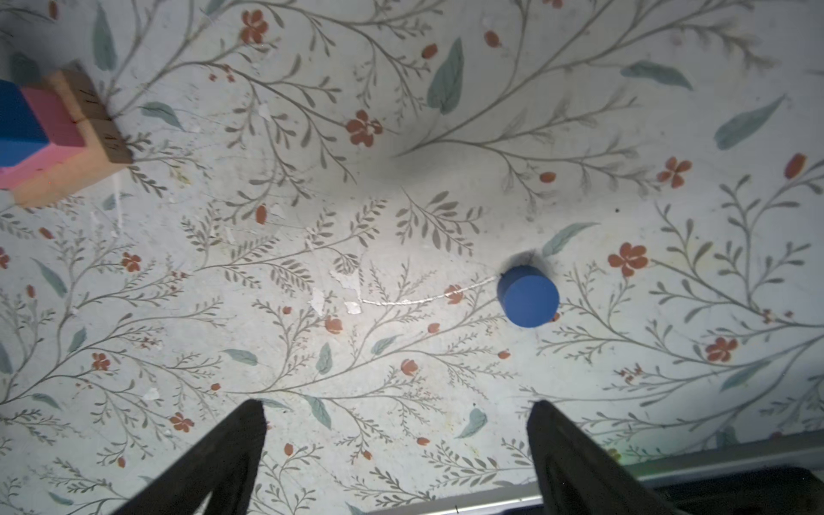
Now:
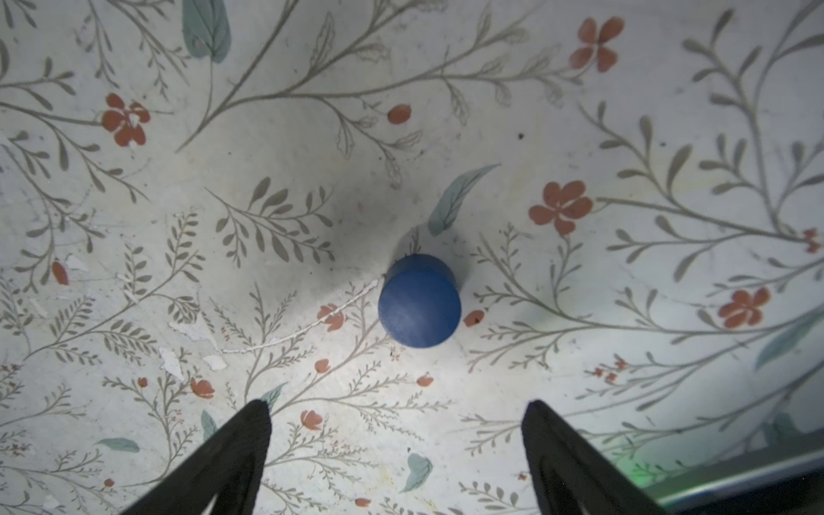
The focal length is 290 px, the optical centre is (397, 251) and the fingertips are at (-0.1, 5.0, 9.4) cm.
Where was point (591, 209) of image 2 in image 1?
[646, 265]
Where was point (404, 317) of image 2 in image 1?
[516, 306]
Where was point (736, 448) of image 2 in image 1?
[697, 446]
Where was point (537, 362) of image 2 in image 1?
[584, 357]
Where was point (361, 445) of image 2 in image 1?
[439, 394]
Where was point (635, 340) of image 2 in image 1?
[651, 356]
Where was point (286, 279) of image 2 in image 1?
[432, 260]
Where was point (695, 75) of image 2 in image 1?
[722, 204]
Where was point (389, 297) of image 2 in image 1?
[514, 288]
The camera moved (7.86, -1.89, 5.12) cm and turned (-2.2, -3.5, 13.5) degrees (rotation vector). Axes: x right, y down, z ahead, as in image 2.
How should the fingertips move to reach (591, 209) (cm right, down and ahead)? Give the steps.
In image 1: (646, 265)
Lens distortion: small
With the camera's turn undone = (646, 265) rotated by (2.2, 3.5, -13.5) degrees = (674, 190)
Parallax in x = 674 - 591 = 83 px
Pixels from centre = 674 - 397 = 277 px
Depth = (focal length * move right - pixels from centre * move ahead) / parallax = (290 * 7.86 - 277 * 5.12) / 83 = (2279.4 - 1418.24) / 83 = 861.16 / 83 = 10.4 cm
Right of the camera = (x - centre x) * depth / focal length = (591 - 397) * 10.4 / 290 = 7.0 cm
Down from the camera = (y - centre y) * depth / focal length = (209 - 251) * 10.4 / 290 = -1.5 cm
From the fingertips = (right, down, depth) - fingertips = (7.0, -1.5, 10.4) - (-0.1, 5.0, 9.4) = (7.1, -6.5, 1.0) cm
Would closing now pinch that exact spot? no
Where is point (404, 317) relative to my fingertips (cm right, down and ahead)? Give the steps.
In image 1: (516, 306)
Lens distortion: small
With the camera's turn undone = (516, 306) rotated by (2.2, 3.5, -13.5) degrees = (545, 264)
Parallax in x = 545 - 404 = 141 px
Pixels from centre = 545 - 397 = 148 px
Depth = (focal length * move right - pixels from centre * move ahead) / parallax = (290 * 7.86 - 148 * 5.12) / 141 = (2279.4 - 757.76) / 141 = 1521.64 / 141 = 10.8 cm
Right of the camera ~ 0.3 cm
Down from the camera ~ 2.3 cm
From the fingertips = (right, down, depth) - fingertips = (0.3, 2.3, 10.8) - (-0.1, 5.0, 9.4) = (0.4, -2.7, 1.4) cm
Would closing now pinch that exact spot? no
